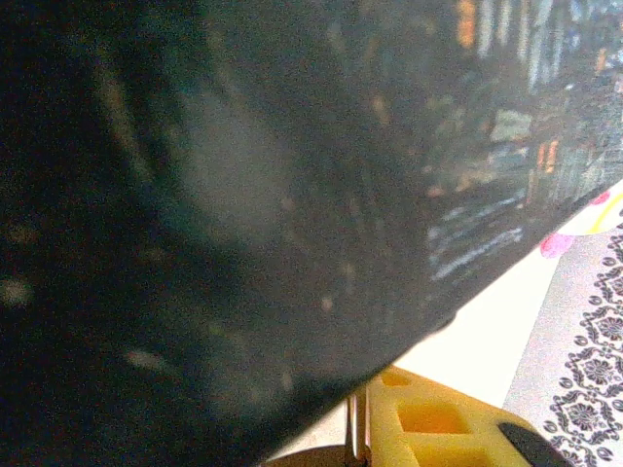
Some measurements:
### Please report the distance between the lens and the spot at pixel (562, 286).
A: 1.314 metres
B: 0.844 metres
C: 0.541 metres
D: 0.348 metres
C

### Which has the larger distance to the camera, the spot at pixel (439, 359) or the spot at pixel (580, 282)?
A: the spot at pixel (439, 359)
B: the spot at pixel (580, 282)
B

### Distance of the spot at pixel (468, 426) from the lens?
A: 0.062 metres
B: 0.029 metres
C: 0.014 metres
A

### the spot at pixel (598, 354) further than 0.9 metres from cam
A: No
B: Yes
A

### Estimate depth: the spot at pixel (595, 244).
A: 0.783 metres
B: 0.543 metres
B

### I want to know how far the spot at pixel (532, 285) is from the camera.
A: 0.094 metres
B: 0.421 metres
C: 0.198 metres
B

